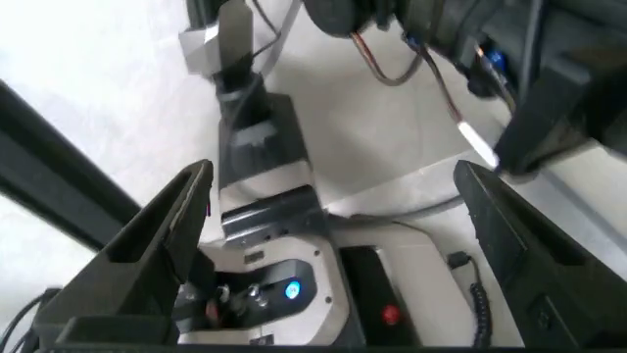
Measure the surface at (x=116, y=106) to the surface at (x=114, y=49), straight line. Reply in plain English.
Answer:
11.1 centimetres or so.
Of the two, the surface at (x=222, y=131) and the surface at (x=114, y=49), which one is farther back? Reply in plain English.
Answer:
That's the surface at (x=222, y=131).
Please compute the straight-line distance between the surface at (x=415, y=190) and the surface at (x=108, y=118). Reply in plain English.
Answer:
I'd say 78.6 centimetres.
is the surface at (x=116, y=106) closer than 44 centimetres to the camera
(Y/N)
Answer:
N.
